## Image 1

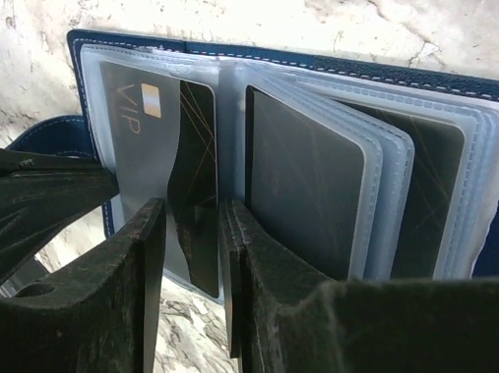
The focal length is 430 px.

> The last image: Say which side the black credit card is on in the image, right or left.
left
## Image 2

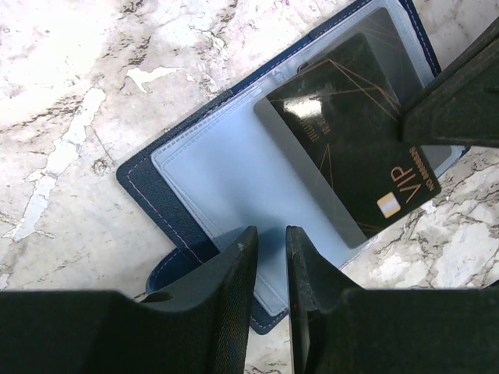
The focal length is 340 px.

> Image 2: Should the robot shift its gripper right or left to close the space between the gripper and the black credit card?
right
